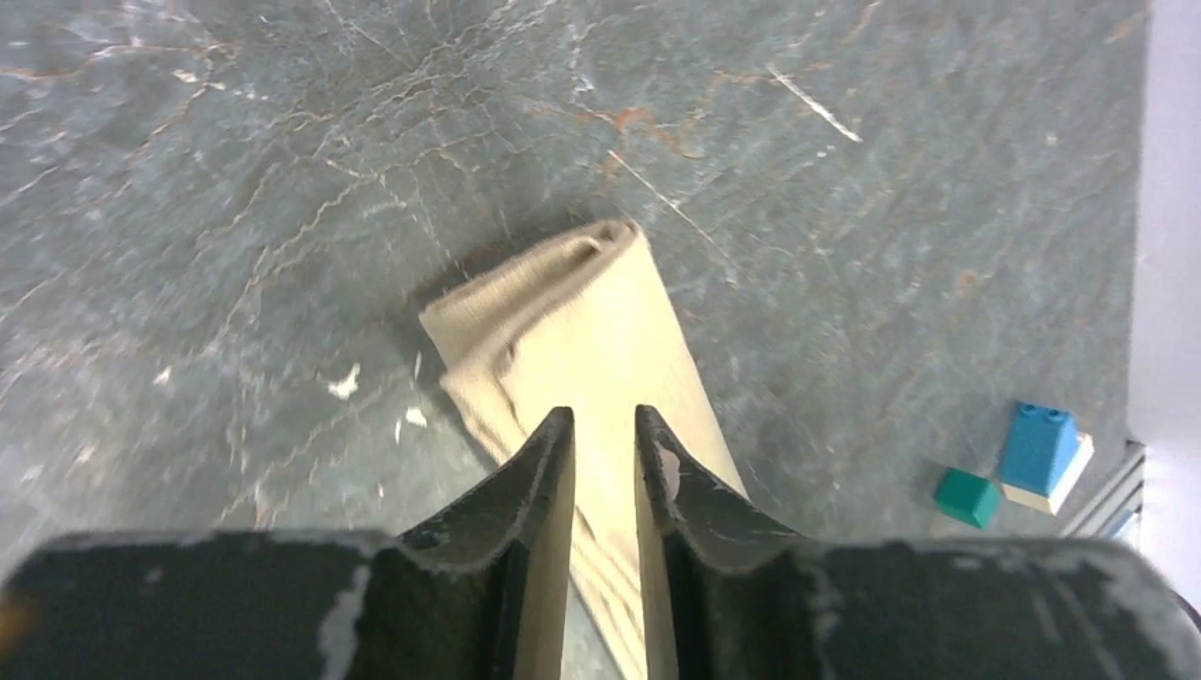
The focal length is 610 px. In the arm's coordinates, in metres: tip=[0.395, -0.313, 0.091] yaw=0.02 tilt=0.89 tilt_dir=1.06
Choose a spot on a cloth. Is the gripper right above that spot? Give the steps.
Cloth: at (557, 333)
Going straight down, the gripper lands at: (516, 382)
Gap right in the picture ≈ 0.013 m
Gap up in the picture ≈ 0.015 m
Picture right, in the arm's axes = (cos(yaw), sin(yaw)) = (cos(0.02), sin(0.02)) = (1.000, 0.020)
Picture up, in the arm's axes = (-sin(yaw), cos(yaw)) = (-0.020, 1.000)
Move = gap right × picture right + gap up × picture up = 0.013 × (1.000, 0.020) + 0.015 × (-0.020, 1.000) = (0.013, 0.015) m
Goal = tip + move = (0.395, -0.313) + (0.013, 0.015) = (0.408, -0.298) m
Length of the move = √(0.013² + 0.015²) = 0.01985 m
Lined up (within 0.02 m)? 0.01985 < 0.02, so yes
